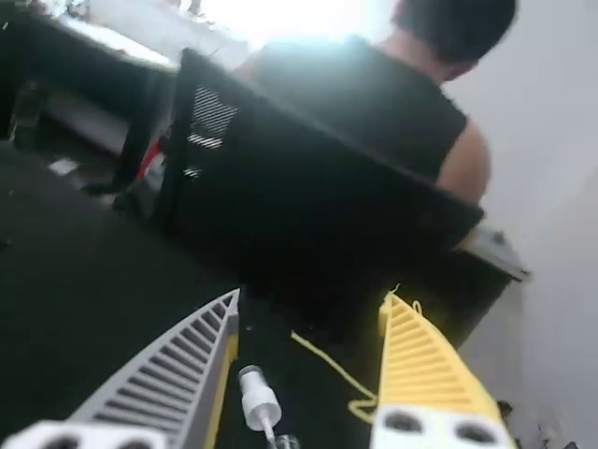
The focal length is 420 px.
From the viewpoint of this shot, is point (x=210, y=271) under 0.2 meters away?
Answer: no
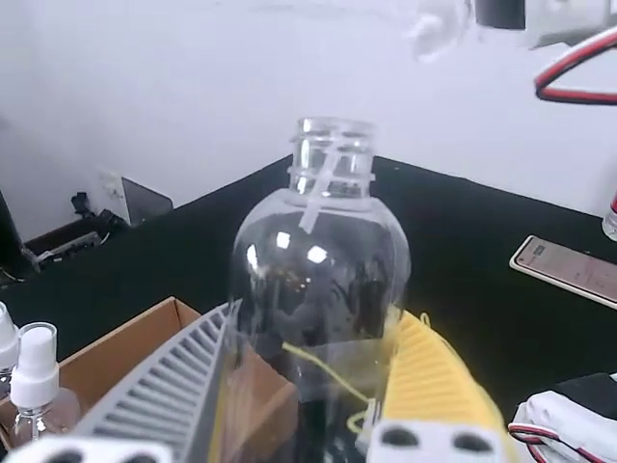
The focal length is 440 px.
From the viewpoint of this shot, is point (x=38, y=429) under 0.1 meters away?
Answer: no
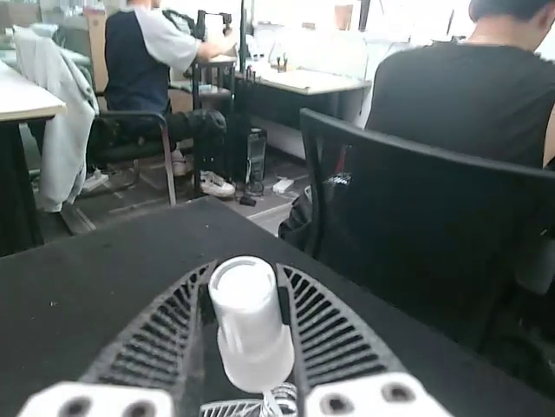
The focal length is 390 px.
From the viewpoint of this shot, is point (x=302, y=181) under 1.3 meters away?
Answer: no
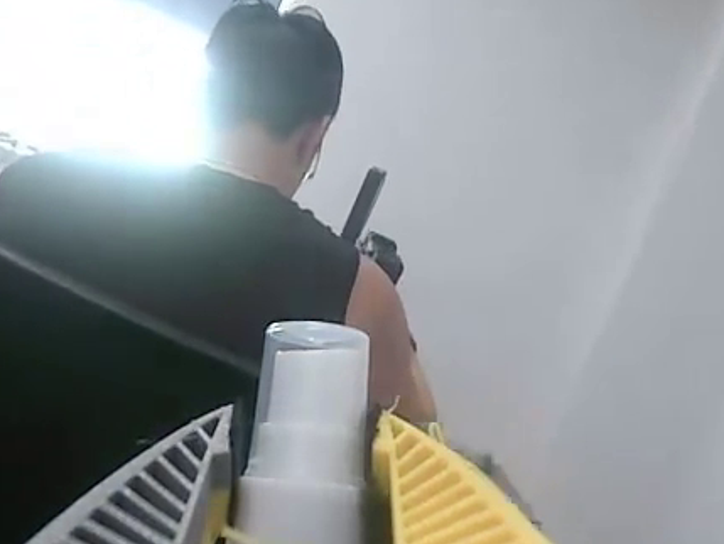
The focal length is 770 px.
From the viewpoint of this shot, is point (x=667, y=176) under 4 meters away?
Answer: yes
